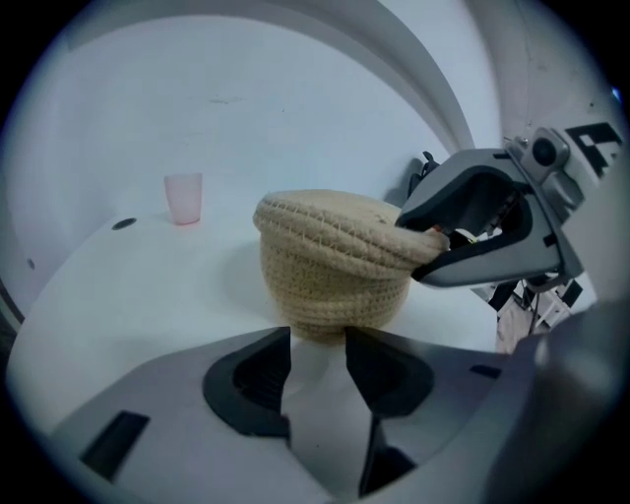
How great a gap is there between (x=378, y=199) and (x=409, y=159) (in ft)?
0.95

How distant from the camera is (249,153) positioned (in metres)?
0.34

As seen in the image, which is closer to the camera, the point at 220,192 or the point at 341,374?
the point at 341,374

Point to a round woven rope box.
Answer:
(330, 291)

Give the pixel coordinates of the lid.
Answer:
[335,231]

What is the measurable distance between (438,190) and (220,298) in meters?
0.21

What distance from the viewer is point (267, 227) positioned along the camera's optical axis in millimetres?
91

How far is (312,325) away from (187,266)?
0.17 meters

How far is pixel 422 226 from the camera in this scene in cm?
9.3

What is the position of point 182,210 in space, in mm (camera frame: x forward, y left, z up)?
(225, 261, 80)

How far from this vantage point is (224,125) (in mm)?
276

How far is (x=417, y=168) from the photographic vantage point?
2.278ft

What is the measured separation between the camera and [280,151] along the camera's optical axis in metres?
0.38

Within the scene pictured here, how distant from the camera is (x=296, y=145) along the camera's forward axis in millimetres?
391

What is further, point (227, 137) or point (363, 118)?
point (363, 118)

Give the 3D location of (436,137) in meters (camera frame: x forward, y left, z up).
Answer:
(0.634, -0.744, 0.709)

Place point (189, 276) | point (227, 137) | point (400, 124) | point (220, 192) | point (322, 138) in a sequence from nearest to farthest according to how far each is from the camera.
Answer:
point (189, 276) < point (227, 137) < point (220, 192) < point (322, 138) < point (400, 124)

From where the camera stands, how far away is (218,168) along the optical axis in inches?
12.90

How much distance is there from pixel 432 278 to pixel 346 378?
3.75 inches
